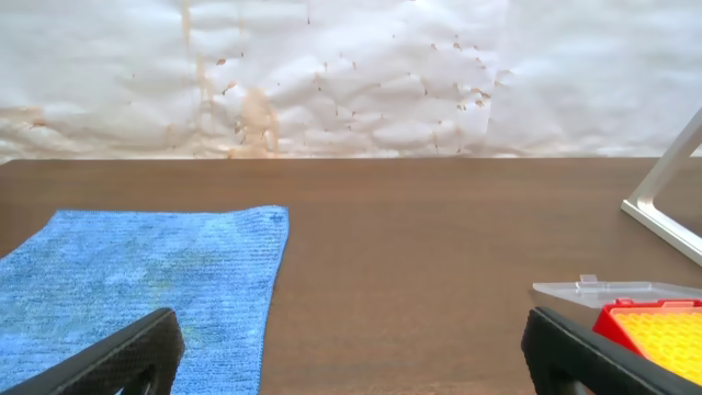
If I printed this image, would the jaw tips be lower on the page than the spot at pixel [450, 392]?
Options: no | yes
no

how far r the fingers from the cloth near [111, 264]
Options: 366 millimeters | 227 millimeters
366 millimeters

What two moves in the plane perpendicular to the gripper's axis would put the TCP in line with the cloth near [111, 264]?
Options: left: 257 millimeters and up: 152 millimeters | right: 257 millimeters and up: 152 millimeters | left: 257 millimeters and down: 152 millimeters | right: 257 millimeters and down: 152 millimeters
left: 257 millimeters and down: 152 millimeters

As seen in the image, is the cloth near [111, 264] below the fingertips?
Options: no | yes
no

